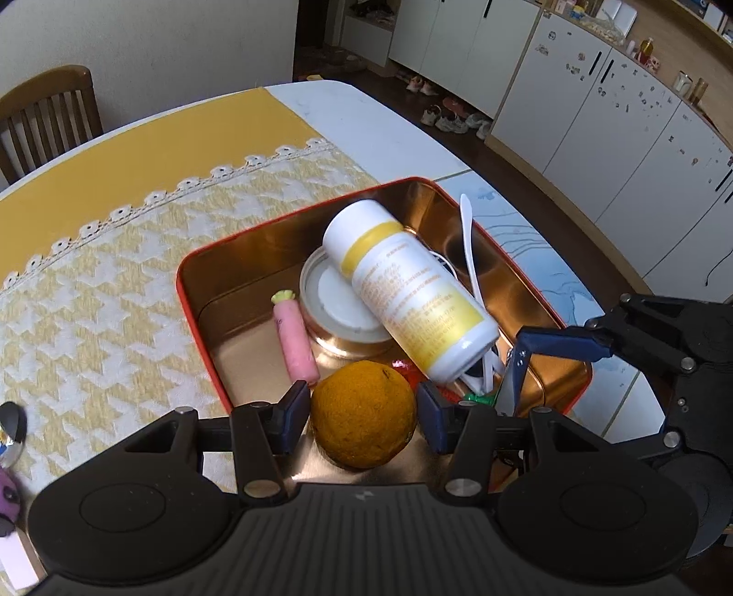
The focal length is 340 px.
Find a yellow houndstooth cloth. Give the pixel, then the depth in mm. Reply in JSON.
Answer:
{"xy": [92, 293], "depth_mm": 207}

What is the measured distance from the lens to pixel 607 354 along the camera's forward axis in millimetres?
142

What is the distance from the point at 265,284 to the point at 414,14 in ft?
7.818

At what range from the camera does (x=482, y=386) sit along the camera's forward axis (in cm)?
19.8

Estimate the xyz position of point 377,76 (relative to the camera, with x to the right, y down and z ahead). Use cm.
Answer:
(10.3, -173.3, 218.9)

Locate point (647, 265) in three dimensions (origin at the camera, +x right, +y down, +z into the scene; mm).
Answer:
(1467, -206, 1319)

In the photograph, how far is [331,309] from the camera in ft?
0.663

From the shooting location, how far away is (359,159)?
333 mm

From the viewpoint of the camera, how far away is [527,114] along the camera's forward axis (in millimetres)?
1500

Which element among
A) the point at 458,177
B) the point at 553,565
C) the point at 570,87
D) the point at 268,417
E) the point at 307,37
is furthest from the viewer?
the point at 307,37

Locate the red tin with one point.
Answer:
[192,293]

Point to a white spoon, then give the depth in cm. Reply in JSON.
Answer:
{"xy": [467, 234], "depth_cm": 19.4}

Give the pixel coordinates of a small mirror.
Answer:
(11,423)

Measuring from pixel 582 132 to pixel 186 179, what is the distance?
1786mm

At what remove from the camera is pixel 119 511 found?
0.043m

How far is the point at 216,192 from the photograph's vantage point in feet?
0.911

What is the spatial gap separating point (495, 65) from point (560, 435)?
6.802 feet

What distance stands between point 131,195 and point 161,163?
5.1 centimetres

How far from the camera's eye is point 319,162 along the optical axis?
0.319m

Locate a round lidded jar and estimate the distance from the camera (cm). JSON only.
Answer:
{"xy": [334, 304], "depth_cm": 20.4}

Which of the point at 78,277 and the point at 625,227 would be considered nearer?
the point at 78,277

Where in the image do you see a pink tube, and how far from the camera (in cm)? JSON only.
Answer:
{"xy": [295, 344], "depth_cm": 19.3}
